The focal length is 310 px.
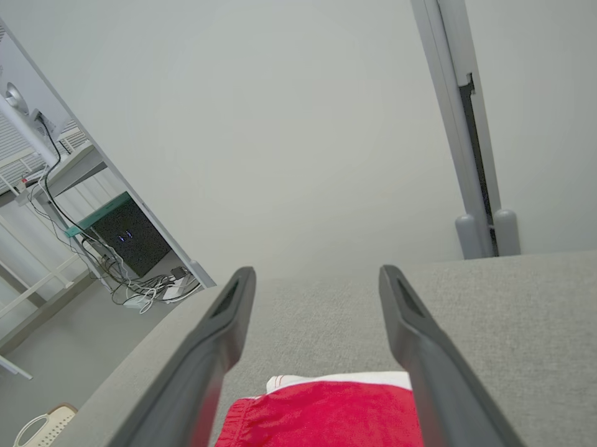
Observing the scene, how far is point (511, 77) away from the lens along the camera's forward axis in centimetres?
47.8

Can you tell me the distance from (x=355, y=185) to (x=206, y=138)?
41.1 centimetres

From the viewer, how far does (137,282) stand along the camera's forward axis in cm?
216.3

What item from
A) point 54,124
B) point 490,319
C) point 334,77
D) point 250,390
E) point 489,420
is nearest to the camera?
point 489,420

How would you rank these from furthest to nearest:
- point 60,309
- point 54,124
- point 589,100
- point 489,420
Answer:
point 60,309, point 54,124, point 589,100, point 489,420

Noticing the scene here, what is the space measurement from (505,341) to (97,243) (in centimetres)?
245.7

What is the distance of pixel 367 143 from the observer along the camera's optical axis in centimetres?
64.3

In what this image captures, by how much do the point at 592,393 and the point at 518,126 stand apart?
0.466m

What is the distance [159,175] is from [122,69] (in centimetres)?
30.4

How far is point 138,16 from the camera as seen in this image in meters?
0.711

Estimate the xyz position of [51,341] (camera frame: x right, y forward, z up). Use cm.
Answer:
(-185.5, 225.5, -88.3)

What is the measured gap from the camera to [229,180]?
88.4cm

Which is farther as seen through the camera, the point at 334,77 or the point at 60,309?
the point at 60,309

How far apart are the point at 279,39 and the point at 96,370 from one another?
179.9 centimetres

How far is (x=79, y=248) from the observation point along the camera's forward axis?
210.8 cm

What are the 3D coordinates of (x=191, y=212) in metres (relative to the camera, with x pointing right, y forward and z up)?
(-0.360, 1.045, 0.037)

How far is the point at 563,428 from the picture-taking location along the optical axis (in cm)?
16.8

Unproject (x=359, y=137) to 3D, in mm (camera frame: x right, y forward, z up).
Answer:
(124, 646, 177)

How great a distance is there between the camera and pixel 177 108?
32.02 inches

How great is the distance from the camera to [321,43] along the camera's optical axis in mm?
578

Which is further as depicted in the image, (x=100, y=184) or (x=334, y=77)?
(x=100, y=184)

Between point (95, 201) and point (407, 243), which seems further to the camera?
point (95, 201)

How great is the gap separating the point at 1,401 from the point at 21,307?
1142mm
